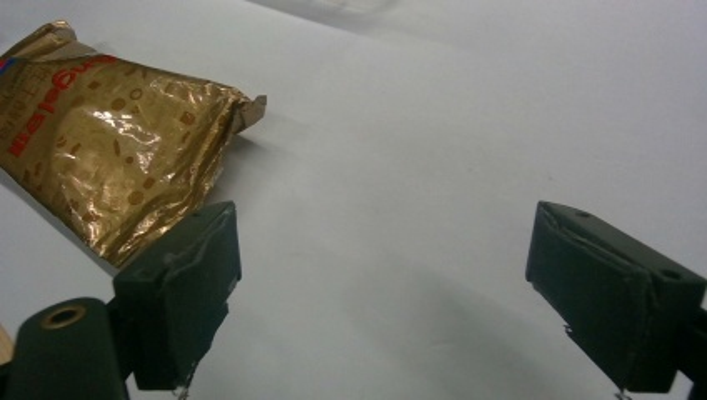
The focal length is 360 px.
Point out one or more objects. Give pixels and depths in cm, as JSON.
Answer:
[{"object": "bag", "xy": [109, 142], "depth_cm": 15.8}]

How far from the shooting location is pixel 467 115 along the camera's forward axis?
0.589 ft

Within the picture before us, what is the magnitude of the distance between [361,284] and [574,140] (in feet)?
0.39

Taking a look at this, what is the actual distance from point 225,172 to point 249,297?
2.57 inches

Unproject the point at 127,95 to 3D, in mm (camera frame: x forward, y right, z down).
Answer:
(165, -103, -48)

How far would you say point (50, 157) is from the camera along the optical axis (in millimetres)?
158

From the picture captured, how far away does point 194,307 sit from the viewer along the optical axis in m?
0.07

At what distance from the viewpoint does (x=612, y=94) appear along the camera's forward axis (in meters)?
0.18

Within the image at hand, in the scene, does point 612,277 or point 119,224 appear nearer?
point 612,277

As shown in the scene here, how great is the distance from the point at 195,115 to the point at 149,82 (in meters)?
0.03

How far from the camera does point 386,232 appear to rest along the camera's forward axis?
0.498 ft

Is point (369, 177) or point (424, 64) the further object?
point (424, 64)

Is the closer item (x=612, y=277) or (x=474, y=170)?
(x=612, y=277)

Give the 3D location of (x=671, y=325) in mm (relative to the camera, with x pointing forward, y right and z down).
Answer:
(62, 55, 22)

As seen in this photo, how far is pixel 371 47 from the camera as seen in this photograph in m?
0.21

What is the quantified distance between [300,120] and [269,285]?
0.289 ft

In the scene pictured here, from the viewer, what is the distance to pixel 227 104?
16.0cm

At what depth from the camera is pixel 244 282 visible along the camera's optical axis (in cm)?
14.7
